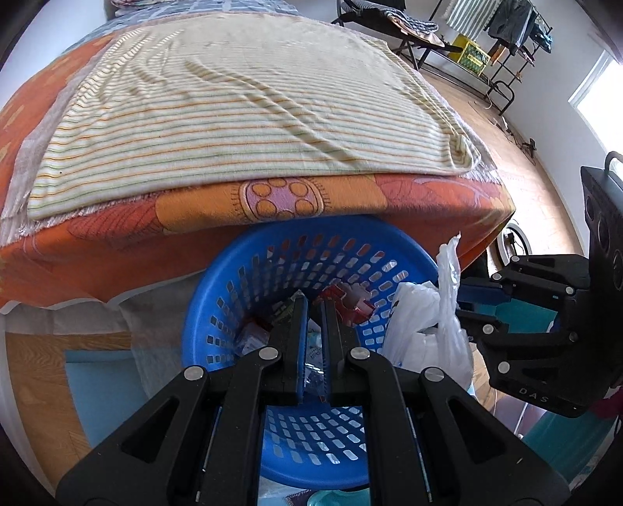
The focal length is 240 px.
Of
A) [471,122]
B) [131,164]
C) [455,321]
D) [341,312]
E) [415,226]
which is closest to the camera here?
[455,321]

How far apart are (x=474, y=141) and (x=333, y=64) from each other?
249 mm

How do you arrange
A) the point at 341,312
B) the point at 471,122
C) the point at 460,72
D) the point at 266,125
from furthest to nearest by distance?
the point at 460,72 > the point at 471,122 > the point at 341,312 > the point at 266,125

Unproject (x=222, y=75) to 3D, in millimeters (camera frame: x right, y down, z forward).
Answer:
(-89, -167, 180)

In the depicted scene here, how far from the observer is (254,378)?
64 millimetres

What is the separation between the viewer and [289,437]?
0.655 ft

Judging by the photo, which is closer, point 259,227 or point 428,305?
point 428,305

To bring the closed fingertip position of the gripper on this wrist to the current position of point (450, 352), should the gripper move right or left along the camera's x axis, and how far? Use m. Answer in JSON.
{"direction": "right", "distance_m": 0.069}

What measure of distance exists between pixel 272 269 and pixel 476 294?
8.51 inches

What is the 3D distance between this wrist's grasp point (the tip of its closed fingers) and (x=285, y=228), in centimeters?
9.5

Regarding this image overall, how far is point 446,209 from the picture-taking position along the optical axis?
0.208 m

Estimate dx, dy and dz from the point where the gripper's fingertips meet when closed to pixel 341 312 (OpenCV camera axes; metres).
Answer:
(0.042, 0.061, 0.205)

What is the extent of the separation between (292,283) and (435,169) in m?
0.250

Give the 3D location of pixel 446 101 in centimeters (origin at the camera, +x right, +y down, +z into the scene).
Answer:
(26.7, -28.7, 36.1)

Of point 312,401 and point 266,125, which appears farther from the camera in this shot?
point 312,401

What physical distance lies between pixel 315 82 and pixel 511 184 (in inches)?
55.64

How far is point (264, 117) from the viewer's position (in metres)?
0.173

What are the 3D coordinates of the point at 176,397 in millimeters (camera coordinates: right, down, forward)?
(-40, 45, 52)

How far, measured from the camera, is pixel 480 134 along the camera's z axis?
1.163 m

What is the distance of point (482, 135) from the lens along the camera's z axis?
1.167 metres

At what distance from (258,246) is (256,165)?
0.255 ft

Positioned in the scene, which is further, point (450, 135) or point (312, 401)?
point (312, 401)

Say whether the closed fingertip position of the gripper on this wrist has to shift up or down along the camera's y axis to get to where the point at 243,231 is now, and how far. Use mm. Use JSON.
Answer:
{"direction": "up", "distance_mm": 47}

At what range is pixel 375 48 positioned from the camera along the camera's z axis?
381 millimetres

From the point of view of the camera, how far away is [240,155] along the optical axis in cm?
15.2

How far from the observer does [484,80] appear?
1439 millimetres

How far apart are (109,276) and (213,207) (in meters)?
0.151
